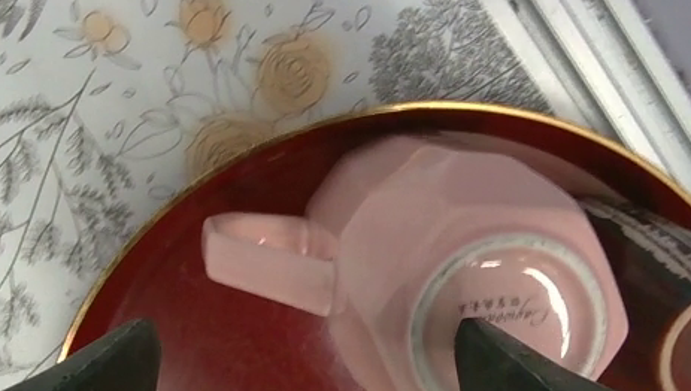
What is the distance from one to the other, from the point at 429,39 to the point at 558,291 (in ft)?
0.43

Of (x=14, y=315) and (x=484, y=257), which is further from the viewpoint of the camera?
(x=14, y=315)

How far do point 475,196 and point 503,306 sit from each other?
0.03 meters

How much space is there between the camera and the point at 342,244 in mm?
173

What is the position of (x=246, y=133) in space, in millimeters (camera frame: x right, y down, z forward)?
(-38, -23, 250)

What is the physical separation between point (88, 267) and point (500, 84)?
0.18 m

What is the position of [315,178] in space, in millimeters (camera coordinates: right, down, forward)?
(-12, -6, 249)

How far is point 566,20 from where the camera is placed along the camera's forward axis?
278mm

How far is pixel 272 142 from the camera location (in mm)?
224

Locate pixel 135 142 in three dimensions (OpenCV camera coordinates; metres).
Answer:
(-0.081, -0.020, 0.246)

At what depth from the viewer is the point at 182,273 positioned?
0.823 feet

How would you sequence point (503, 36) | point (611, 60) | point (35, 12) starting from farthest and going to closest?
point (611, 60)
point (503, 36)
point (35, 12)

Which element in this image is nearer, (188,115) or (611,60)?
(188,115)

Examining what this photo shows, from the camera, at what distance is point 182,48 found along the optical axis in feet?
0.80

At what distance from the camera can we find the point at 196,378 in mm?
258

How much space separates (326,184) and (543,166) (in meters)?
0.09

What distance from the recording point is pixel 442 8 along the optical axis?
0.25 m

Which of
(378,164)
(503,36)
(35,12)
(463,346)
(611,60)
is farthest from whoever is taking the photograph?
(611,60)

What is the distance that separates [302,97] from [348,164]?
3.8 cm

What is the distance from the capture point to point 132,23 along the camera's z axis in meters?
0.24

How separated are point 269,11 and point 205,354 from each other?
13.7 cm

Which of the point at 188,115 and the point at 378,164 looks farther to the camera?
the point at 188,115

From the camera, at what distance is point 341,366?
265mm
